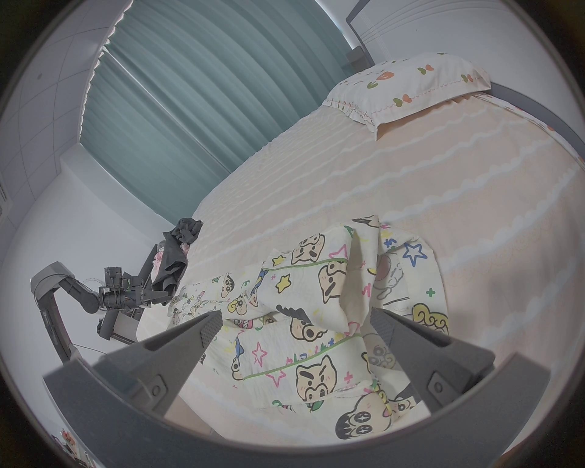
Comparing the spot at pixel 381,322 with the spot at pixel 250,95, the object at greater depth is the spot at pixel 250,95.
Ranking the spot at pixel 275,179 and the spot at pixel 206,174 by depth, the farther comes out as the spot at pixel 206,174.
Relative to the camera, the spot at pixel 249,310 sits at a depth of 8.2 inches.
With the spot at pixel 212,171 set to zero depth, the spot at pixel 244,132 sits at -12.0 inches.
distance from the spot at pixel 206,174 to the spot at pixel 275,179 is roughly 64.2 inches
